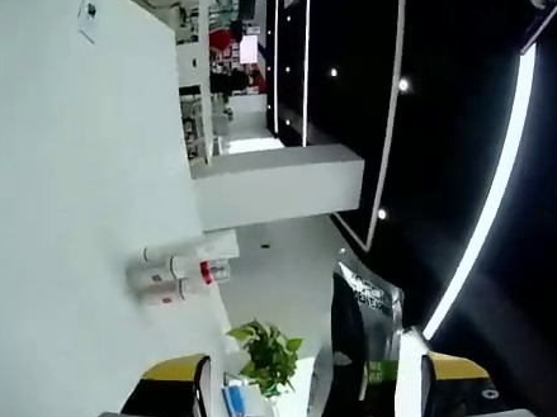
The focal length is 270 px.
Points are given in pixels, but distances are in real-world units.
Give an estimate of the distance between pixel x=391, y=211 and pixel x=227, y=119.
2.83 metres
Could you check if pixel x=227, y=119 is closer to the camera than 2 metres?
nope
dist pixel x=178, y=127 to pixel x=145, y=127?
0.45 metres
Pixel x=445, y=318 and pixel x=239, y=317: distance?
2.16 metres
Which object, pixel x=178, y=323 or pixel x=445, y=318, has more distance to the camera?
pixel x=445, y=318
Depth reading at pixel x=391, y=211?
3.06 metres
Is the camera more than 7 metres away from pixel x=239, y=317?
nope
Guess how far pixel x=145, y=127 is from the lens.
0.54 metres
